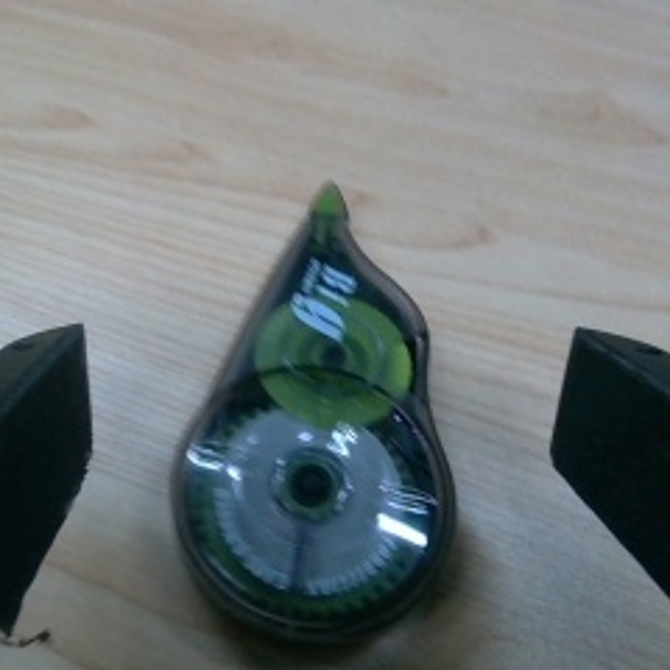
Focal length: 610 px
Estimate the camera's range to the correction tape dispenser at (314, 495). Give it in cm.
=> roughly 10.2 cm
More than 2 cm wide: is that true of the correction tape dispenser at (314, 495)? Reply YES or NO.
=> YES
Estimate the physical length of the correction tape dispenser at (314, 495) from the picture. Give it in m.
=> roughly 0.068 m
